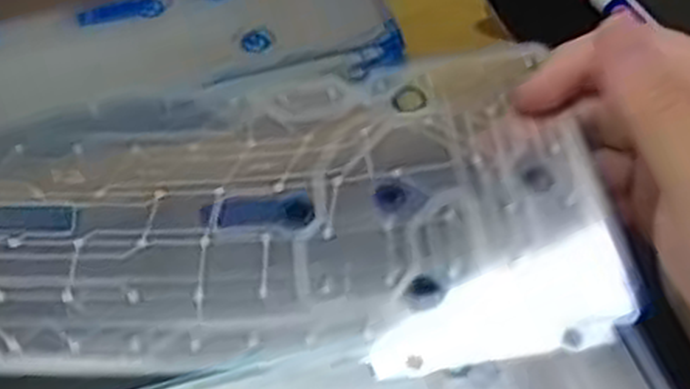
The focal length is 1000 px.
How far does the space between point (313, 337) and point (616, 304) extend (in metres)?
0.086

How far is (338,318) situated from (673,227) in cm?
10.2

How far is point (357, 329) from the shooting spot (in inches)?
11.63

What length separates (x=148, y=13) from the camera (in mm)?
415

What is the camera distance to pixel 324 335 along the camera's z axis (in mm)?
295

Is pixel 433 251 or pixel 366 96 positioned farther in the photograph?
pixel 366 96

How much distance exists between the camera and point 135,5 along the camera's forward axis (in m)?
0.418

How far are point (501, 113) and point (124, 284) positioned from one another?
13.3 centimetres

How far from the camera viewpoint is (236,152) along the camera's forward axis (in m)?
0.331

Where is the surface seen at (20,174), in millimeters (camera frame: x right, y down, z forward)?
(-103, -6, 316)

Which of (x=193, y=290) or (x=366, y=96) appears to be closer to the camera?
(x=193, y=290)

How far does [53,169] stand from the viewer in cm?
31.9

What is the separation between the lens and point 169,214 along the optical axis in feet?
1.031

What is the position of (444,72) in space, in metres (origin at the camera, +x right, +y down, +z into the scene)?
(0.034, -0.043, 0.348)

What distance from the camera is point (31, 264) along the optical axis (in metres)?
0.297

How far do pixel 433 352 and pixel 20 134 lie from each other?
152mm

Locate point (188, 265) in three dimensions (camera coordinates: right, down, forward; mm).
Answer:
(-47, 21, 304)

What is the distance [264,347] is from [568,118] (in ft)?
0.402

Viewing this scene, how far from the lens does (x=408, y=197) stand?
31.8 centimetres

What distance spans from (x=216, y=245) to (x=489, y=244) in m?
0.083
